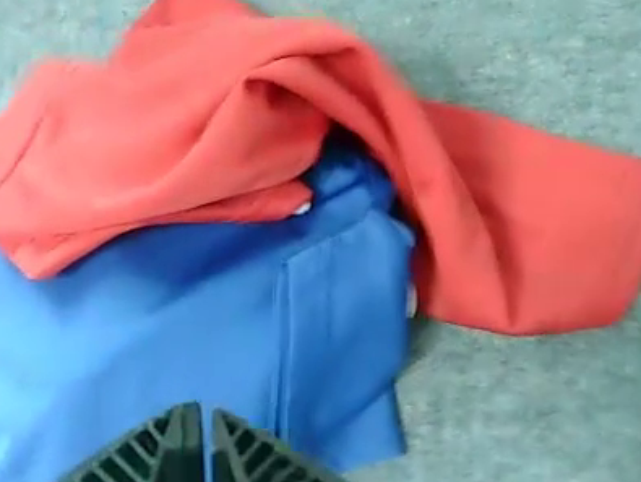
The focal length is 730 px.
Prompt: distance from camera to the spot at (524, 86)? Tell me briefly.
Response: That's 37.5 cm.

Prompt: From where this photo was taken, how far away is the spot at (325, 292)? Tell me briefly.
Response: Depth: 29.3 cm.

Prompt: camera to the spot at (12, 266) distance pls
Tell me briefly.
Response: The camera is 33.3 cm from the spot at (12, 266).

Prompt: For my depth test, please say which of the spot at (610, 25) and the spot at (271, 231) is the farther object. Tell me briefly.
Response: the spot at (610, 25)

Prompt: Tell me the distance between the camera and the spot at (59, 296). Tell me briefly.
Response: Around 31.5 cm.

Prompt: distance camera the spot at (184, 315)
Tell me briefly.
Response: Around 29.3 cm.

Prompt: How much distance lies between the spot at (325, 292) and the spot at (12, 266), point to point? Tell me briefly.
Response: They're about 15.2 cm apart.

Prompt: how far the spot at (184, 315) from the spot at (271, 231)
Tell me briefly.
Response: It comes to 5.6 cm.

